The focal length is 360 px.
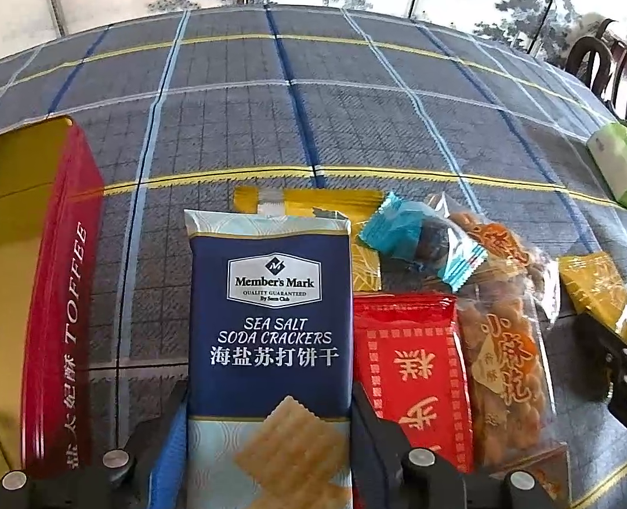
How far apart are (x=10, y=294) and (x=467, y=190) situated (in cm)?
27.9

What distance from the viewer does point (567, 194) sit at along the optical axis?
0.249 meters

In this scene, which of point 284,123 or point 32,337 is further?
point 284,123

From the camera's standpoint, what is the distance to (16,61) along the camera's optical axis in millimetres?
293

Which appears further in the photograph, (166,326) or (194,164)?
(194,164)

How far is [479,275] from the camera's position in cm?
15.7

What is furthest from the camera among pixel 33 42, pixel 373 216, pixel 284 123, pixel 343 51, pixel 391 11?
pixel 391 11

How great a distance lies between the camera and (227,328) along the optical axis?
0.101m

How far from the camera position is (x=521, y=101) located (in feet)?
1.103

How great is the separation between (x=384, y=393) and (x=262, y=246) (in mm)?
68

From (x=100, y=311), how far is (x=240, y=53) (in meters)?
0.263

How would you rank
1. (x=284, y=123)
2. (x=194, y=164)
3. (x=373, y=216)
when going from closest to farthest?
(x=373, y=216)
(x=194, y=164)
(x=284, y=123)

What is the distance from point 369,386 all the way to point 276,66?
26.7 centimetres

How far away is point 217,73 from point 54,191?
19.6 centimetres

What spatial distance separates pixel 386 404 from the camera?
0.120m

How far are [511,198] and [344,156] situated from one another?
12.4cm

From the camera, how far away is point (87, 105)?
22.9cm

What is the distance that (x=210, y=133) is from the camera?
21.6 cm

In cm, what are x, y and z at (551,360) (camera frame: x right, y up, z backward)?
(13.5, -5.3, -16.1)

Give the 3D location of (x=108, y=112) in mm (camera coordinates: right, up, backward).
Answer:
(-149, 113, -224)

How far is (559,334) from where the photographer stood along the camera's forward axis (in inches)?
6.73

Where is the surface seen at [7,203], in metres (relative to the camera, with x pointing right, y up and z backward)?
(-0.191, 0.040, -0.164)

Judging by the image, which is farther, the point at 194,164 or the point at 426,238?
the point at 194,164
